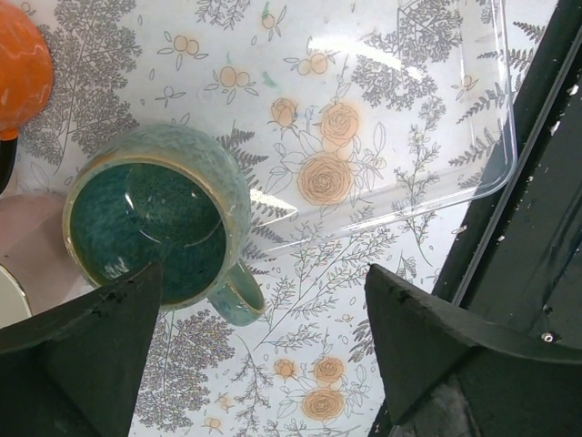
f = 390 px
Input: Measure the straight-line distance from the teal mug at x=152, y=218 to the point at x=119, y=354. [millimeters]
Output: About 188 mm
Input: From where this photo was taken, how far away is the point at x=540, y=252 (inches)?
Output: About 12.7 in
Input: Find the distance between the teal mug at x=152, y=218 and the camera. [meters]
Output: About 0.280 m
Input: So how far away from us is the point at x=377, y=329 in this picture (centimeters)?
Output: About 13.3 cm
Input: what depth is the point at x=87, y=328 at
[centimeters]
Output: About 8.5 cm
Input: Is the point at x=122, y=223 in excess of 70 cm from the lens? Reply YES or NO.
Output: NO
